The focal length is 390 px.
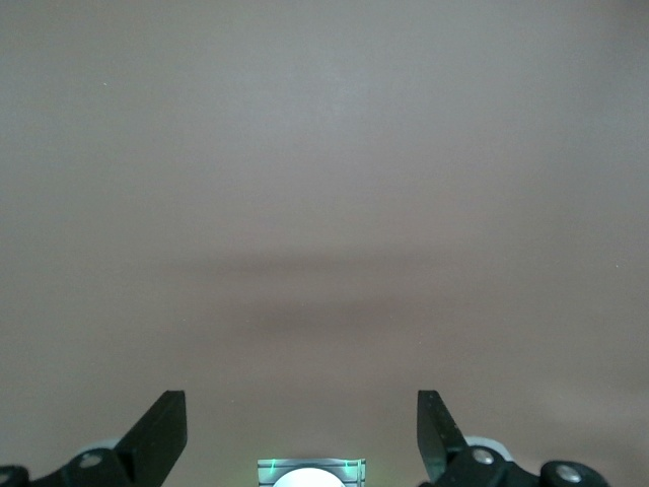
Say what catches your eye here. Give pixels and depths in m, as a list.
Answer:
- brown table (325,182): 0.601 m

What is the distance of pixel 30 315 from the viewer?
63.6cm

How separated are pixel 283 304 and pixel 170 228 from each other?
21.4 cm

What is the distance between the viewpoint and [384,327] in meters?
0.655

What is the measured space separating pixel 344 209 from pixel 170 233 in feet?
0.898

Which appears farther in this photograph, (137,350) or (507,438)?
(507,438)

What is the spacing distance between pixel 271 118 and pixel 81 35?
28.7cm

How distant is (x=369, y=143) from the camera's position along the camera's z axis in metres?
0.591

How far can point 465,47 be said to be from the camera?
564 millimetres

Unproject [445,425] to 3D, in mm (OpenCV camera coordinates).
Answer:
(36, 55, 120)

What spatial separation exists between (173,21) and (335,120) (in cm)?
26.4

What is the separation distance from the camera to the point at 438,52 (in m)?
0.565

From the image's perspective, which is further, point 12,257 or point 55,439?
point 55,439

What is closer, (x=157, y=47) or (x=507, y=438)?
(x=157, y=47)

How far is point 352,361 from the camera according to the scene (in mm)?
667

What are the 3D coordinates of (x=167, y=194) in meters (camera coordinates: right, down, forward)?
(-0.245, -0.082, 0.600)

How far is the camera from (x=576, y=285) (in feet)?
2.123

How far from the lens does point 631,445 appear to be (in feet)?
2.345
